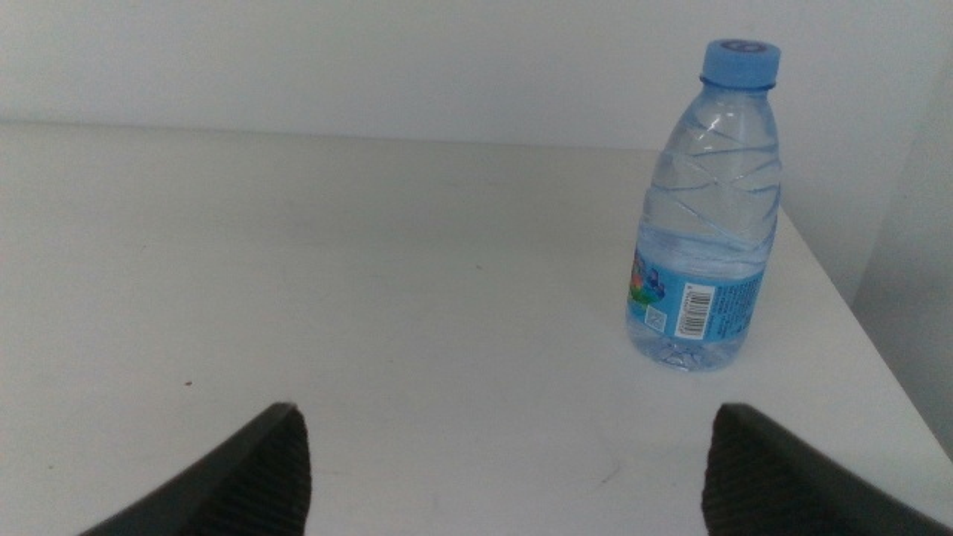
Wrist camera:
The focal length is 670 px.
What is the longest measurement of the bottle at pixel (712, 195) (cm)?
Around 16.6 centimeters, longest side.

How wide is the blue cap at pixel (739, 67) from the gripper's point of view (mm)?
roughly 30 millimeters

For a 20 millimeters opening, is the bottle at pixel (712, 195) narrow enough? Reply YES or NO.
NO.

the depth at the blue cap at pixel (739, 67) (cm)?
Depth: 29.0 centimeters.

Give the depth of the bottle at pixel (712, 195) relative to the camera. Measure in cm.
I'd say 31.5 centimeters.

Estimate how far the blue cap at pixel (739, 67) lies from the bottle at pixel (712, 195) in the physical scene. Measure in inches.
Around 2.3 inches, point to point.

